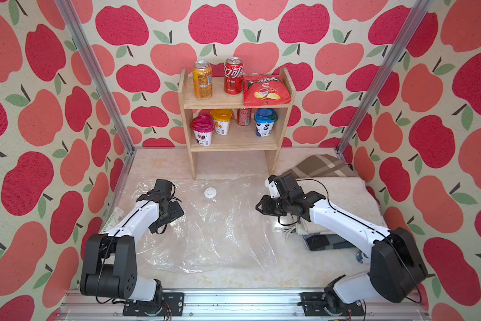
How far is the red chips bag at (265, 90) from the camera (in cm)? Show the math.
Opposite edges: (242, 90), (288, 90)
True size ≈ 16.0 cm
Apparent size = 288 - 242 = 46 px
Focal length ≈ 220 px
Distance from the camera = focal length * true size / apparent size = 220 * 16.0 / 46 = 76.5 cm
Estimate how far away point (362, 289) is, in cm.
54.9
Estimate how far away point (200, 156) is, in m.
1.20
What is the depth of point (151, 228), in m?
0.82
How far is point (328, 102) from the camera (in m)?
1.06
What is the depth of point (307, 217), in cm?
62.2
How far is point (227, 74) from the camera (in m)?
0.75
